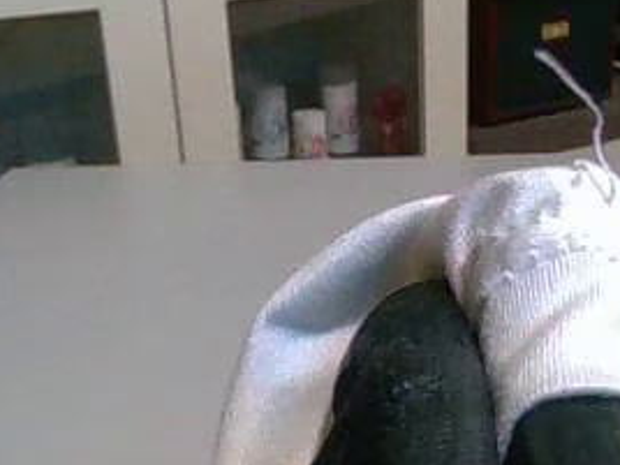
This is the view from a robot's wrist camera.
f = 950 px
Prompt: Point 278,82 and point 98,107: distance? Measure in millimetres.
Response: 263

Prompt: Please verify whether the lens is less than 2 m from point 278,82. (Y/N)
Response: Y

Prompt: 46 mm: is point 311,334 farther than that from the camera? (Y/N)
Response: Y

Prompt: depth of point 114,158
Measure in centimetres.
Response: 105.3

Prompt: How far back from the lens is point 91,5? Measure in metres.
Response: 0.982

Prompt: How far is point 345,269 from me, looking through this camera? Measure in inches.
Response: 4.3

